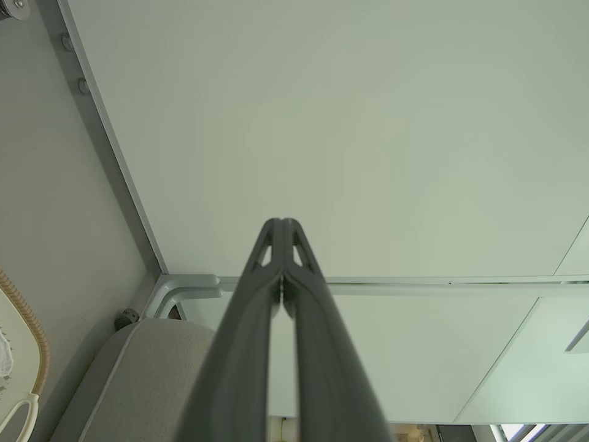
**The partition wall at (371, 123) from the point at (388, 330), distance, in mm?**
About 740 mm.

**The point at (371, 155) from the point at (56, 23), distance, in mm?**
About 717 mm.

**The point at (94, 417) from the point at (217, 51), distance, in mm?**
About 716 mm.

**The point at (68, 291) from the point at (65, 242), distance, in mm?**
About 107 mm.

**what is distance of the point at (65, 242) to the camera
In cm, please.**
Somewhere near 60 cm.

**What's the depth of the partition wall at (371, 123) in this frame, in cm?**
The camera is 62 cm from the partition wall at (371, 123).

